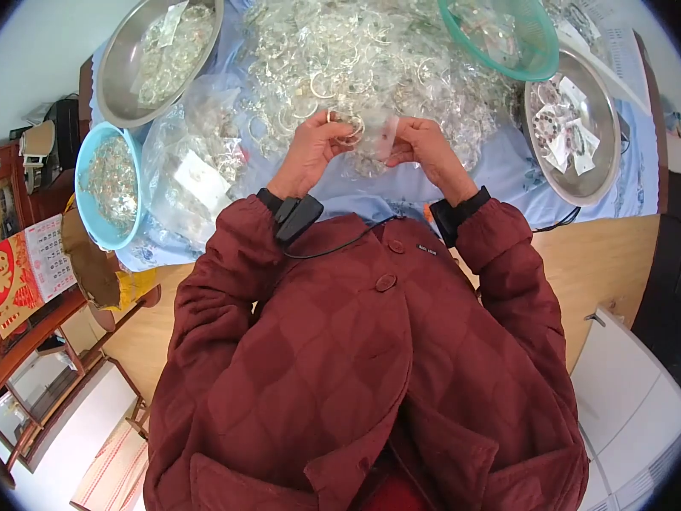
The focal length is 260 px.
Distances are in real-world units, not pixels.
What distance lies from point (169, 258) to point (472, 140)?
0.770m

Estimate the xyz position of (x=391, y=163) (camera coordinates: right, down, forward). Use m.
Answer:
(0.075, -0.134, 0.362)

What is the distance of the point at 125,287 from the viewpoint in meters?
0.785

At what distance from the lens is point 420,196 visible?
0.501 m

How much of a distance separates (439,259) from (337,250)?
0.135 meters

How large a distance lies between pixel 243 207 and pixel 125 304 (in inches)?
39.95

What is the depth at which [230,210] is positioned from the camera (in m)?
0.312

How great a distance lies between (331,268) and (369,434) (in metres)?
0.204

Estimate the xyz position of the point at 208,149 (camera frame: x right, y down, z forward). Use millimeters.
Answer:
(-263, -213, 445)

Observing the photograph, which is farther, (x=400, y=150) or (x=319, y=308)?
(x=400, y=150)

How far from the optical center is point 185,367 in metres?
0.197

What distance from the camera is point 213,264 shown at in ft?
1.007

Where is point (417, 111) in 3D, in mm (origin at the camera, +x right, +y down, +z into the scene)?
(137, -254, 397)

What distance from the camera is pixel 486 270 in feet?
0.945

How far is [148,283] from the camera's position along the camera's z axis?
0.929 metres

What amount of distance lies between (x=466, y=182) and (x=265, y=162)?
374 mm

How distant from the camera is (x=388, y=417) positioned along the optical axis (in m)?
0.110

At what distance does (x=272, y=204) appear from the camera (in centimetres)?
32.1

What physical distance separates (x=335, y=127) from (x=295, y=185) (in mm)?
96
